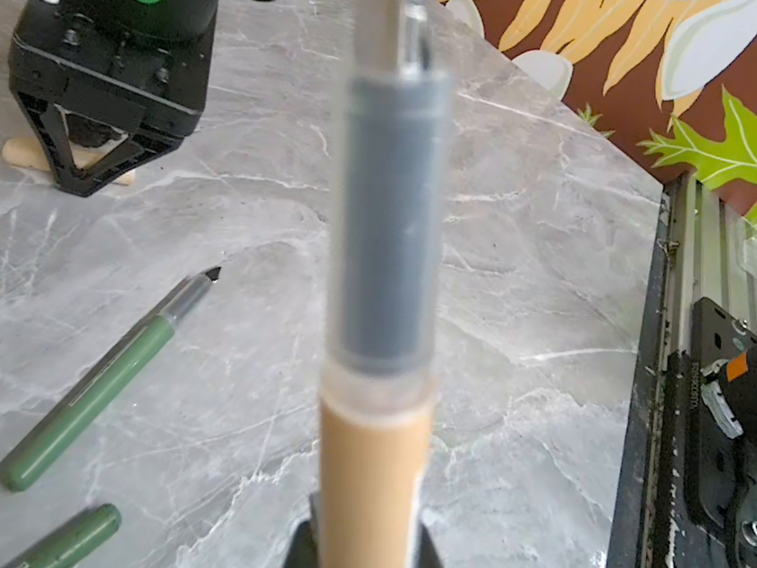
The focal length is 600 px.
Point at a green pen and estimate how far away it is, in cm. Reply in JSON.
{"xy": [142, 342], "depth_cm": 25.2}
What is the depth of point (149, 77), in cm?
21.8
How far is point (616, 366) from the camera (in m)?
0.405
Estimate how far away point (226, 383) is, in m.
0.269
